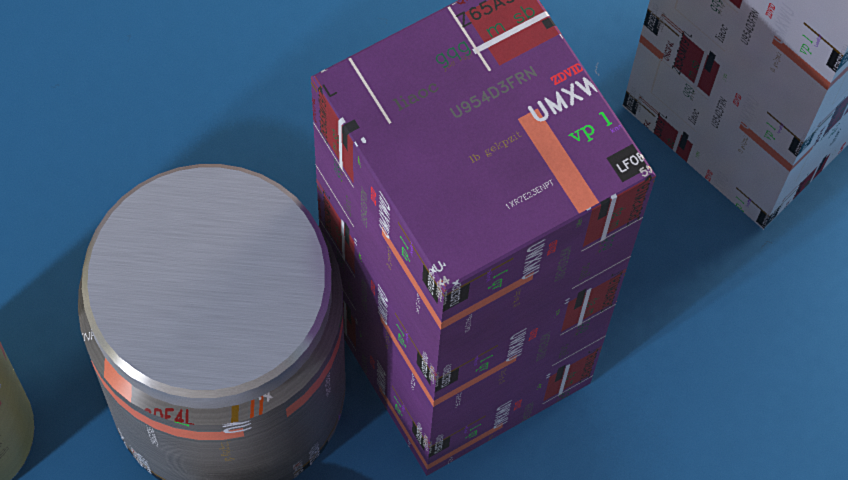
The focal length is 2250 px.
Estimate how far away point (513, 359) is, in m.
0.72
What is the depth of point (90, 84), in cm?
84.9
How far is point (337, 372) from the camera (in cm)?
74.7
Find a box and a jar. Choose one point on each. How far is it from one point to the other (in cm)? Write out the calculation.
Box: at (474, 218), depth ≈ 62.0 cm
Jar: at (215, 325), depth ≈ 69.0 cm
Difference in the image plane ≈ 8.4 cm
Depth difference = 69.0 - 62.0 = 7.0 cm
Distance = √(difference in the image plane² + depth difference²) = √(8.4² + 7.0²) = 10.9 cm
